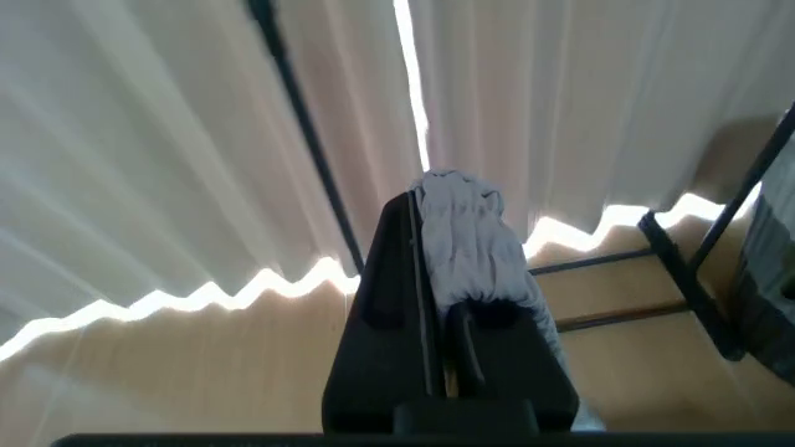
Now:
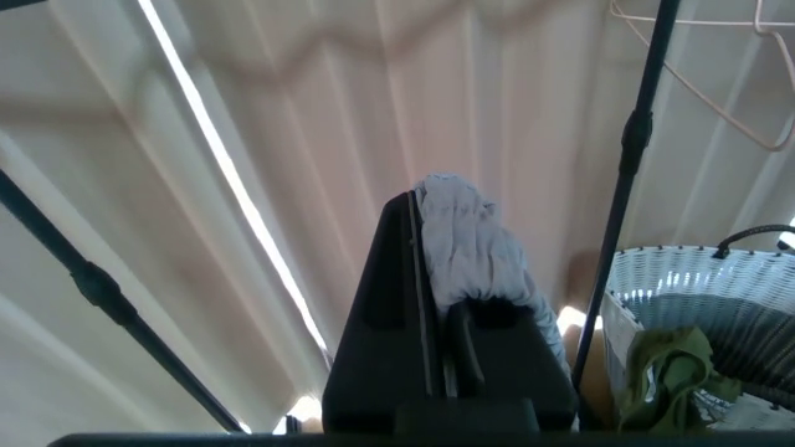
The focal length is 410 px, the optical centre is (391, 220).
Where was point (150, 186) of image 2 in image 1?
out of view
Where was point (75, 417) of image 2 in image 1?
[188, 222]
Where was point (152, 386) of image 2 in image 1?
[259, 198]
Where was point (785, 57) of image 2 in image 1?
out of view
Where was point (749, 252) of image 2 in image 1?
out of view
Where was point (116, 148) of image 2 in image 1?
out of view
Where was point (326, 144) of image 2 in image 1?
out of view
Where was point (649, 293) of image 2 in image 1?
out of view
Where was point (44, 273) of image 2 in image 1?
[178, 32]
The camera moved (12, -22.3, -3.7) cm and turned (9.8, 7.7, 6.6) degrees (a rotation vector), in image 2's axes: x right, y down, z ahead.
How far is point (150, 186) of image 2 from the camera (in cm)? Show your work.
Match in image 1: out of view, so can't triangulate
Depth ≈ 63.6 cm
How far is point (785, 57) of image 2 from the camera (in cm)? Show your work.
Match in image 1: out of view, so can't triangulate
Depth ≈ 76.3 cm
